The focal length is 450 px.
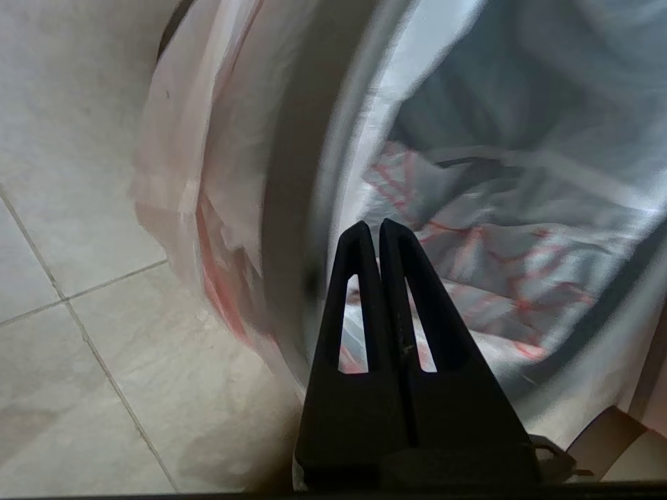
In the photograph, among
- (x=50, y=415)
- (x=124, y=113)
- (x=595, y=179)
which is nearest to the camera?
(x=595, y=179)

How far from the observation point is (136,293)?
16.02 inches

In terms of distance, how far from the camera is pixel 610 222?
232mm

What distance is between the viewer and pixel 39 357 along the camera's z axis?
384mm

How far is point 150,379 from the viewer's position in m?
0.449

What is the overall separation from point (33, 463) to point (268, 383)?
23.9 centimetres

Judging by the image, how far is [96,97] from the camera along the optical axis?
0.335 meters

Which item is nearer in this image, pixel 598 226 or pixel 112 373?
pixel 598 226

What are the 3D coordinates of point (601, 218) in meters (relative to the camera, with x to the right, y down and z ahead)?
(0.140, -0.017, 0.233)

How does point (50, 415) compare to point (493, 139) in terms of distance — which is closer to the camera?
point (493, 139)

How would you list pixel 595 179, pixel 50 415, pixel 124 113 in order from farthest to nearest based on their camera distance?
1. pixel 50 415
2. pixel 124 113
3. pixel 595 179

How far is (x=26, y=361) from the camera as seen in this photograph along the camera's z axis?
1.248ft

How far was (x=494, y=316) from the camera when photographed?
0.823 feet

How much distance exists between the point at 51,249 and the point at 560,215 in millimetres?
366

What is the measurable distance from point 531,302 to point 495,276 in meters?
0.024

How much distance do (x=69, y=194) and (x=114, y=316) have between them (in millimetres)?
117

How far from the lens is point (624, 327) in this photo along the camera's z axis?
0.234 meters

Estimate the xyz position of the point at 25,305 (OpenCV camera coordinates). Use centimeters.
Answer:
(-24.9, 4.5, 36.3)

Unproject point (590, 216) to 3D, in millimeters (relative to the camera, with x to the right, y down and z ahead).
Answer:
(136, -18, 234)

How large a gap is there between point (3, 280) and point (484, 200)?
0.360 meters

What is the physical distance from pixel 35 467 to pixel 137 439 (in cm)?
9.0

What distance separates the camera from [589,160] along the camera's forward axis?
0.748ft
